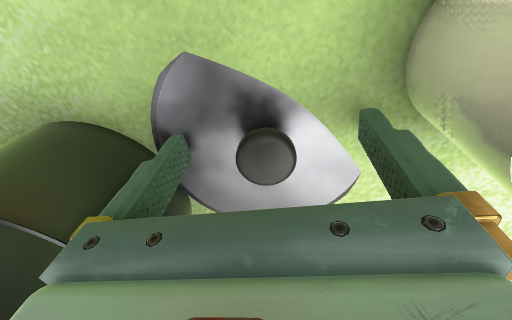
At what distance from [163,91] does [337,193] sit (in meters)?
0.149

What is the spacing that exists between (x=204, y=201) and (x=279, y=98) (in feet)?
0.346

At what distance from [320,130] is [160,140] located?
114mm

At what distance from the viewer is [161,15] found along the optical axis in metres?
0.129

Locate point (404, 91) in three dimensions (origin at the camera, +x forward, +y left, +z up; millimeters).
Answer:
(141, -90, 41)

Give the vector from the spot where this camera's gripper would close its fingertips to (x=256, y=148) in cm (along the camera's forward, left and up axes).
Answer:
(-1.5, 0.8, -0.9)

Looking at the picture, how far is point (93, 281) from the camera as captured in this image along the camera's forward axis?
61 millimetres

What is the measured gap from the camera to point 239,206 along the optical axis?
198 mm

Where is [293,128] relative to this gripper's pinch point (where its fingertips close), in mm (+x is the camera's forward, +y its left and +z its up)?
(7, -18, 6)

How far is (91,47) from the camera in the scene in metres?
0.141

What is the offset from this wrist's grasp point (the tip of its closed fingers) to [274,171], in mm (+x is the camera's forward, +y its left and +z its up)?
(-7, -4, -23)

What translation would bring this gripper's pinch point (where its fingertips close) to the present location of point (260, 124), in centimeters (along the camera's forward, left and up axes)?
(0.6, 0.5, 0.9)

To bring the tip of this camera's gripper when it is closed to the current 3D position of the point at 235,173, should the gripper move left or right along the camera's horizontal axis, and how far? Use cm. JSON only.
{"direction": "left", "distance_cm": 2.4}

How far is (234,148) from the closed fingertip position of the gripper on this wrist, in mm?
29

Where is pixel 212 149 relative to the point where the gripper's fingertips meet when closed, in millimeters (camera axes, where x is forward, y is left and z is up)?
(18, 39, -8)

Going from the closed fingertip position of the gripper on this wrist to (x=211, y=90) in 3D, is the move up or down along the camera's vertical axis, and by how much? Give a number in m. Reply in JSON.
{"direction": "up", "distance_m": 0.029}

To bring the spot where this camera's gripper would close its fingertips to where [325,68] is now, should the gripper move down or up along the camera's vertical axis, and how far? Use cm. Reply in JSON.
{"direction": "up", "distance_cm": 3.8}

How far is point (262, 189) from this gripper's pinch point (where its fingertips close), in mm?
53

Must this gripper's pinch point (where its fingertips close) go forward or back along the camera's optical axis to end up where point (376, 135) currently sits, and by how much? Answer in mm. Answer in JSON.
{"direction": "back", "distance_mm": 39}

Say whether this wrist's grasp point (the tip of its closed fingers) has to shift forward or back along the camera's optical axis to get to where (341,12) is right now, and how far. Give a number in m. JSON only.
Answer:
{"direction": "back", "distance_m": 0.031}
